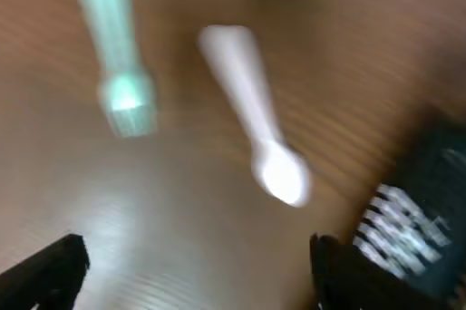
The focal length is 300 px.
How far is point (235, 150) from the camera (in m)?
0.244
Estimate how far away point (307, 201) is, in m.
0.253
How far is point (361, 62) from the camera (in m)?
0.242
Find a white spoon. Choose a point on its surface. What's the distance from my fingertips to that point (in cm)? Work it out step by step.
Where the fingertips would meet: pixel (192, 251), depth ≈ 9.5 cm
White spoon: pixel (230, 52), depth ≈ 23.4 cm
Forward = object depth − fingertip depth = 23.4 − 9.5 = 13.9 cm
Right of the fingertips ≈ 2.9 cm
Down from the fingertips ≈ -10.9 cm
Straight-line distance = √(forward² + right² + down²) = √(13.9² + 2.9² + (-10.9)²) = 17.9 cm
